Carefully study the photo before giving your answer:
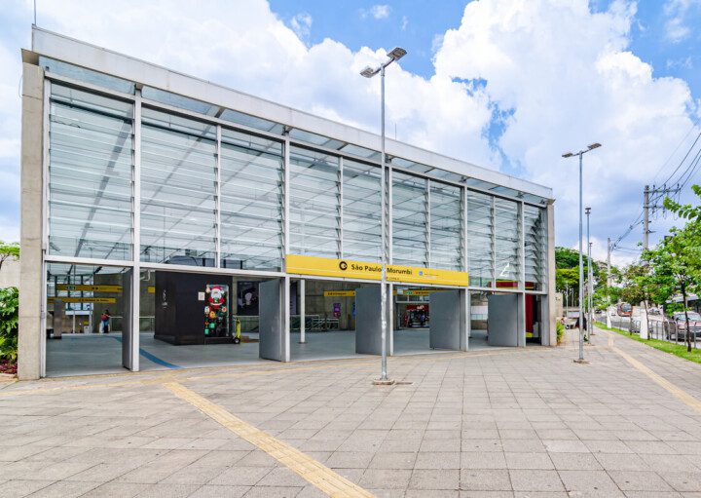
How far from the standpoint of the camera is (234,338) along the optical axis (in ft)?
84.4

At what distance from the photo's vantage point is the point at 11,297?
47.9 feet

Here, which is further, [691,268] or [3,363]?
[691,268]

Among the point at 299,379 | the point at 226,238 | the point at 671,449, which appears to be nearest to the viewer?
the point at 671,449

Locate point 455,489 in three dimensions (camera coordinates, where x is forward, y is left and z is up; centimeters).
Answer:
(505, -100, -231)

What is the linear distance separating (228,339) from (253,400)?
16.4m

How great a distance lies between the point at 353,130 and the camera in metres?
18.4

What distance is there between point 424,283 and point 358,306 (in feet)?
9.14

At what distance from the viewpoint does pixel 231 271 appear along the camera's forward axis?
50.2ft

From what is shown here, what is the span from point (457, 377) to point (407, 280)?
23.5 feet

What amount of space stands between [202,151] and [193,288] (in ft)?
35.9

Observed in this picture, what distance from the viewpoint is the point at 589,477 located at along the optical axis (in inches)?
211

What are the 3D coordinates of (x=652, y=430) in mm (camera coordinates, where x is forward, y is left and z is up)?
(7395, -4246, -2544)

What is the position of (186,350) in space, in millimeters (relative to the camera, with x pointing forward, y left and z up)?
(21266, 6627, -4090)

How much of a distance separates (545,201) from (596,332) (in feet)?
68.3

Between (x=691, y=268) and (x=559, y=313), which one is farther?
(x=559, y=313)

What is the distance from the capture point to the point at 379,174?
65.5 ft

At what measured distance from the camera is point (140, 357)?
1806 centimetres

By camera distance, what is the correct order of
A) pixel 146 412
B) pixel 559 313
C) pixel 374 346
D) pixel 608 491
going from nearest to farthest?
1. pixel 608 491
2. pixel 146 412
3. pixel 374 346
4. pixel 559 313

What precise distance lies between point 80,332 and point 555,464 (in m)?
36.5

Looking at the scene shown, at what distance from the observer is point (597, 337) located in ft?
117

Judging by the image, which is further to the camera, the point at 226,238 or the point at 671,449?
the point at 226,238

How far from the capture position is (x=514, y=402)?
9602 mm
